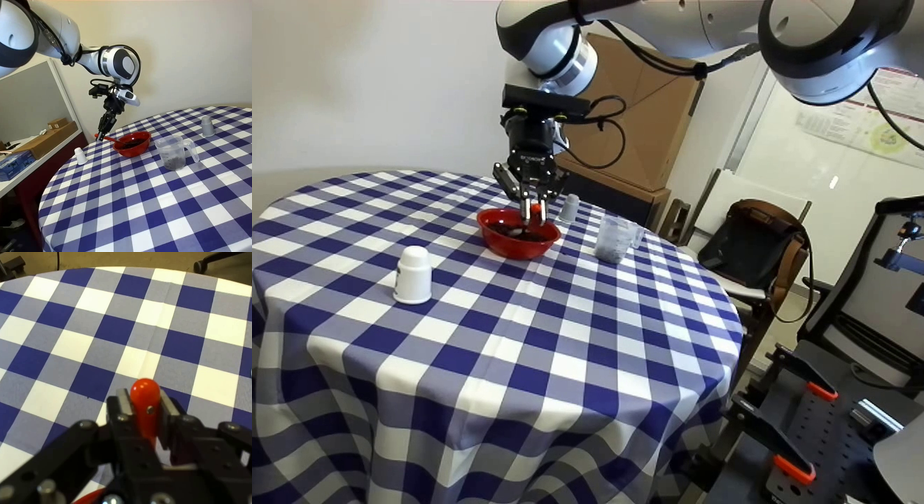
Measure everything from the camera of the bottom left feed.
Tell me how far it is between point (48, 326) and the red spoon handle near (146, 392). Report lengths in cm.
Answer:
Looks like 23.2 centimetres.
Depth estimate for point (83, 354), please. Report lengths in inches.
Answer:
I'd estimate 12.6 inches.
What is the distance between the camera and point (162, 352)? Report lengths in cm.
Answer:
It's 32.0 centimetres away.
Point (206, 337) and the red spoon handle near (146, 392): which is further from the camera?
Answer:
That's point (206, 337).
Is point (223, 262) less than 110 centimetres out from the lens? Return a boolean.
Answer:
False
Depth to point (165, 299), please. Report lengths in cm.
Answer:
Roughly 36.0 centimetres from the viewpoint.
